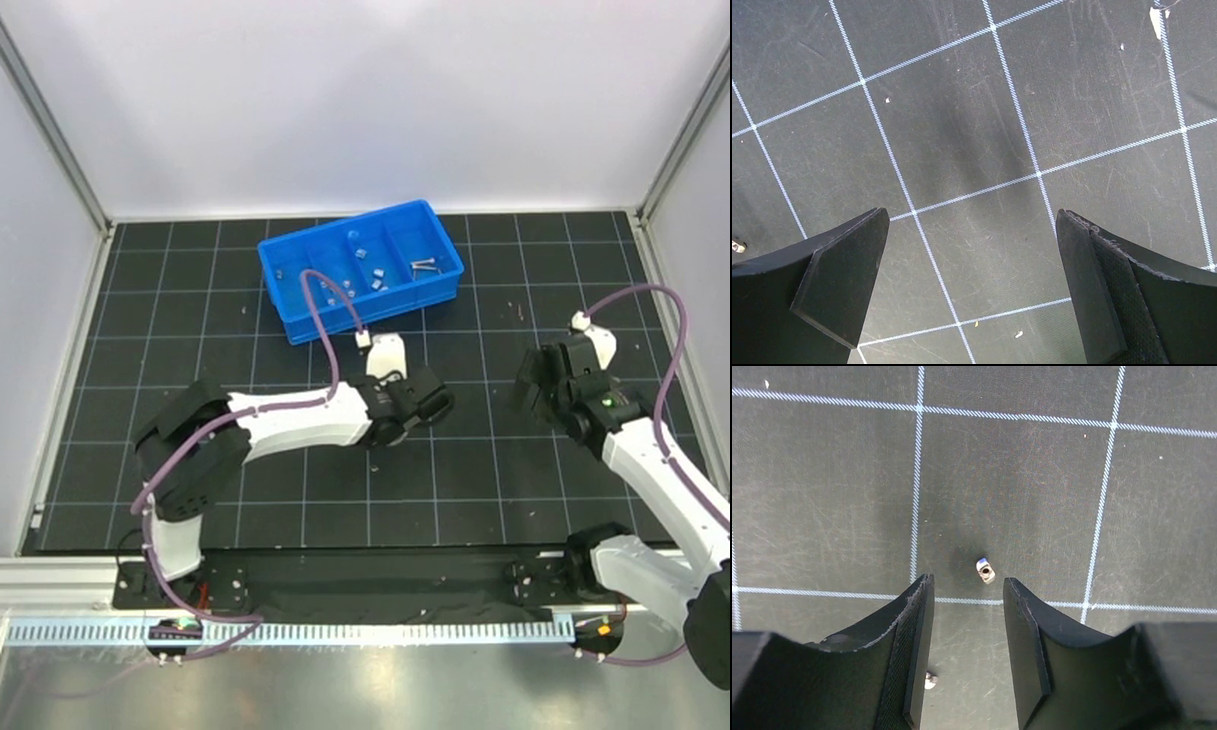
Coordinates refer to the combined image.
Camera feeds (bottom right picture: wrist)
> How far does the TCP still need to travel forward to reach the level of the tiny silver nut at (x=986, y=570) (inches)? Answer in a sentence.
Looking down the gripper's axis, the fingertips are behind the tiny silver nut at (x=986, y=570) by 1.0 inches.
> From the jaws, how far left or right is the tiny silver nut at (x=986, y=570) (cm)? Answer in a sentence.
The left-right offset of the tiny silver nut at (x=986, y=570) with respect to the end effector is 1.0 centimeters to the right.
